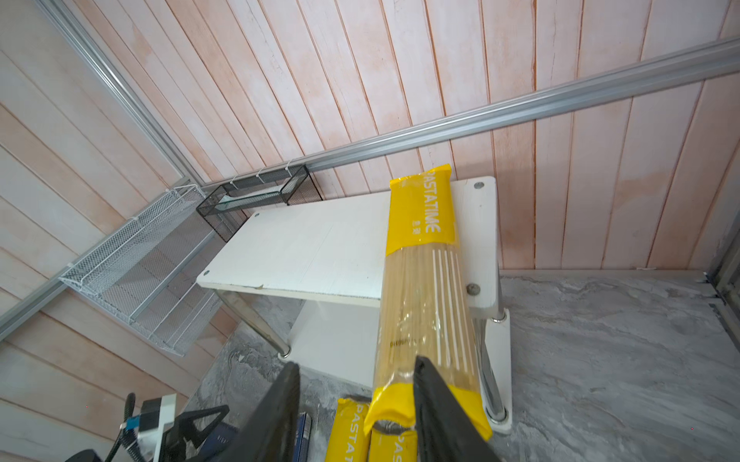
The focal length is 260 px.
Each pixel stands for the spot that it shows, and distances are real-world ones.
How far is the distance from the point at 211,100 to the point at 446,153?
587mm

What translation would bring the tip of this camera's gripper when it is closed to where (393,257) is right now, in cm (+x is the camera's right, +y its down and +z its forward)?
(4.6, -1.9, 18.9)

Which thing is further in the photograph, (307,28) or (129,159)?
(129,159)

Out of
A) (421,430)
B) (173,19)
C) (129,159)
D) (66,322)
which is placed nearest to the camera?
(421,430)

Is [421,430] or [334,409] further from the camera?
[334,409]

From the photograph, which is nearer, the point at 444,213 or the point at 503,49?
the point at 444,213

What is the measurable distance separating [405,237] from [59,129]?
33.24 inches

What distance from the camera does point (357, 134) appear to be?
1.912ft

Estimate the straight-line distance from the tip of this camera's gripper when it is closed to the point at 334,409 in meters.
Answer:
0.569

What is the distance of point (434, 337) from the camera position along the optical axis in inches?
7.79

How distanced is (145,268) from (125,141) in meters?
0.334

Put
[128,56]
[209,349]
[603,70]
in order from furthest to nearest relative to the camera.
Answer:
[209,349]
[128,56]
[603,70]

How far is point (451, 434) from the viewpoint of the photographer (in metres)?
0.061

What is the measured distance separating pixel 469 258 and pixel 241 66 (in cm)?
60.3

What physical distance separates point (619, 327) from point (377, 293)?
0.499 metres

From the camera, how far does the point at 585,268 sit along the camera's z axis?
0.579 m

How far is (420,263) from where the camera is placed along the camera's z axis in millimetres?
258

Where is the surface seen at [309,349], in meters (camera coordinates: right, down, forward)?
(-0.102, 0.276, 0.620)

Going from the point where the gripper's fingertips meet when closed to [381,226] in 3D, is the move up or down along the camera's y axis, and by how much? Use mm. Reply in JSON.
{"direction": "up", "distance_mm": 51}

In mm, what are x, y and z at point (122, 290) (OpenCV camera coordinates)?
(-610, 160, 686)

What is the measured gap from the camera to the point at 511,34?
1.283 feet

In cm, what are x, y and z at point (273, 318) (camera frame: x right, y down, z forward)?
(-25.7, 28.1, 84.0)

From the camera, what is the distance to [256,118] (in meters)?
0.649

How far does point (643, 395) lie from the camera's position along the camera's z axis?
0.395 metres

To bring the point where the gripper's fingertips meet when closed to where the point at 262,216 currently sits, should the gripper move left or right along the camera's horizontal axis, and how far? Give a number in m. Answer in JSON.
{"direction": "left", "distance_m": 0.198}

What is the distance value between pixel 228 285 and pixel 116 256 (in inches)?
16.51

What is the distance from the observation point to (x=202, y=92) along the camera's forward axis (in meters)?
0.649
